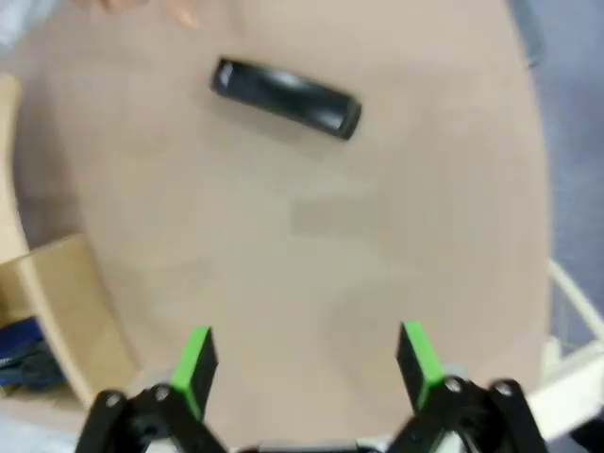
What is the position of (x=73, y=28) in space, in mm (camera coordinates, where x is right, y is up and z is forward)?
(-253, 224, 264)

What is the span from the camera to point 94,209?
312mm

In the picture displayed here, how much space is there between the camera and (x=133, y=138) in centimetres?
28.9

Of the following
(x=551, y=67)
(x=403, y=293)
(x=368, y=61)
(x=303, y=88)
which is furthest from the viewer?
(x=551, y=67)

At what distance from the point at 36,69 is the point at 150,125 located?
19.6cm

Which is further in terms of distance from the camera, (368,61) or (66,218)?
(66,218)

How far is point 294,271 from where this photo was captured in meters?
0.31

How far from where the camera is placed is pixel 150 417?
0.275ft

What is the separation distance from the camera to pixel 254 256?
0.31 meters

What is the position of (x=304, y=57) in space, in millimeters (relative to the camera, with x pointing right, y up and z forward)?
(1, 146, 259)

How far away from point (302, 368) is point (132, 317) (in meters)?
0.20

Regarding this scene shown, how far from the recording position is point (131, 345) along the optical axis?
35.1 centimetres

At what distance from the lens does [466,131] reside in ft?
0.85

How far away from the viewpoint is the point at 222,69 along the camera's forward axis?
0.23 meters

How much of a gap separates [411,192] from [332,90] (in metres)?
0.11

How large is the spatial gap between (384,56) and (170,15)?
200 millimetres

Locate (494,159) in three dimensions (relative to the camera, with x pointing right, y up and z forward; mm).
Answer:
(168, 65, 263)

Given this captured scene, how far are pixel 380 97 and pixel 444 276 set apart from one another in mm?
167

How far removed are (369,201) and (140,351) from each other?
30.4 cm

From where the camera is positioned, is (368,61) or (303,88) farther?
(368,61)

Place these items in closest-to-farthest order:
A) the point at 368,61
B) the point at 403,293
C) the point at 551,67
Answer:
1. the point at 368,61
2. the point at 403,293
3. the point at 551,67

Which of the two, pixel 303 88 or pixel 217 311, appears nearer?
pixel 303 88

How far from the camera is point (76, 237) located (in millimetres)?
317
